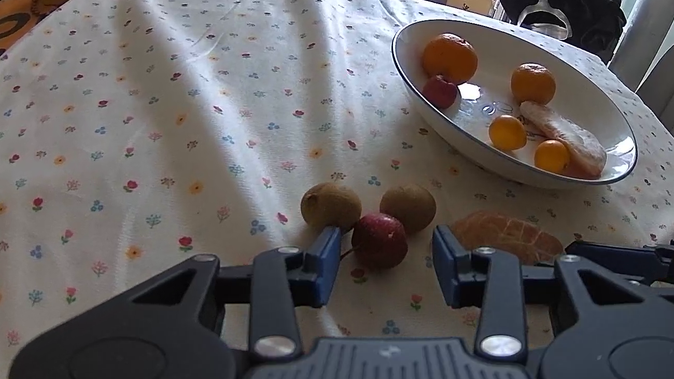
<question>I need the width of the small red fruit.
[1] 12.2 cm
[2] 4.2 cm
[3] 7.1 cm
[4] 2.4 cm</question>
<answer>[4] 2.4 cm</answer>
